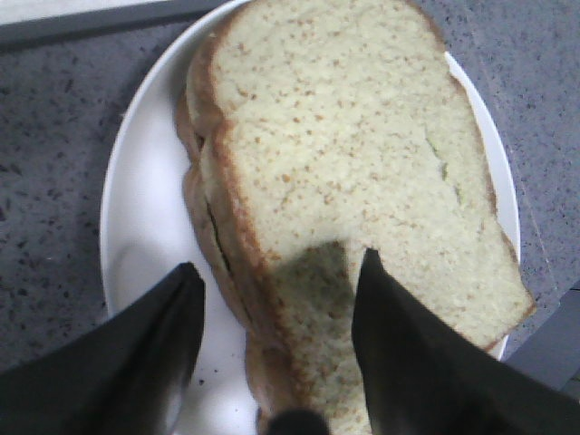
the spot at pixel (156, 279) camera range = 14.2 centimeters
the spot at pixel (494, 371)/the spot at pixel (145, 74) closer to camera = the spot at pixel (494, 371)
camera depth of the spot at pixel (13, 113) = 13.1 centimeters
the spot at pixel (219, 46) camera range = 12.4 centimeters
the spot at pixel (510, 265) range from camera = 17.4 centimeters
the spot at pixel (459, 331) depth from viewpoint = 16.0 centimeters
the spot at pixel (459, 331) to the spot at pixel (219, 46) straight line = 12.6 centimeters
